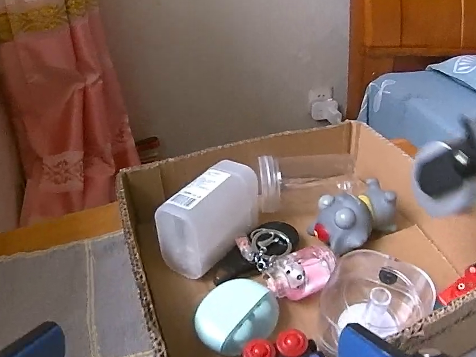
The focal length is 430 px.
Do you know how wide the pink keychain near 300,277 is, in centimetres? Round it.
Best guess: 3 cm.
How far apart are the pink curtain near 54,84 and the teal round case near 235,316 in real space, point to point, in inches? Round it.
They're about 27 in apart.
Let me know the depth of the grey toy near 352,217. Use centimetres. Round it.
Looks like 32 cm.
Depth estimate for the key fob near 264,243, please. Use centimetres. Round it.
Estimated at 34 cm.
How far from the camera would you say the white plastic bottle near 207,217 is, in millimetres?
Around 310 mm.
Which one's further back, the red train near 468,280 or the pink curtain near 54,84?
The pink curtain, I'd say.
